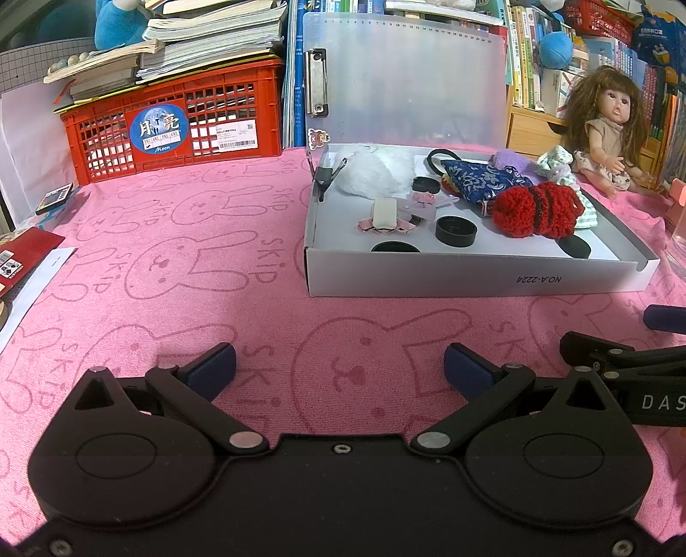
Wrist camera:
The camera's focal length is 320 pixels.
<question>How far away from the viewer does the spot at pixel [347, 402] sit?
(a) 5 inches
(b) 11 inches</question>
<answer>(a)</answer>
<question>How far does the camera sit from the spot at pixel [458, 248]?
(a) 9 inches
(b) 4 inches</question>
<answer>(a)</answer>
<question>What's the distance to the spot at pixel [160, 218] from the camera position?
(a) 11 inches
(b) 5 inches</question>
<answer>(a)</answer>
<question>Which of the spot at pixel [599, 384] or the spot at pixel [120, 100] is the shorter distance from the camera?
(a) the spot at pixel [120, 100]
(b) the spot at pixel [599, 384]</question>
<answer>(b)</answer>
<question>Does the spot at pixel [386, 107] sit beyond the 10 inches mark from the camera?
(a) Yes
(b) No</question>
<answer>(a)</answer>
